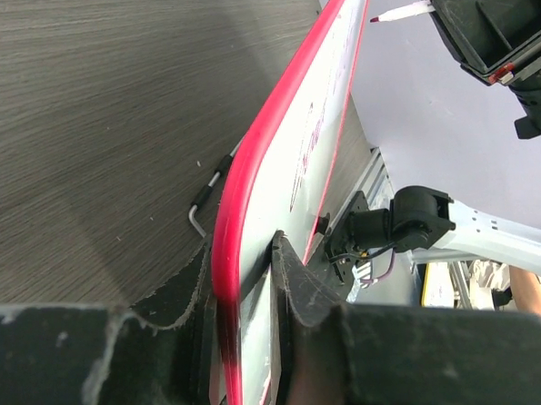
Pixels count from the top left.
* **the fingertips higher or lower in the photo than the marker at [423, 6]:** lower
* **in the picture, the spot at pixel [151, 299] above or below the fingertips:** below
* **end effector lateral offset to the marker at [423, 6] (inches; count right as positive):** 5.6
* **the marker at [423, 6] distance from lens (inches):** 11.0
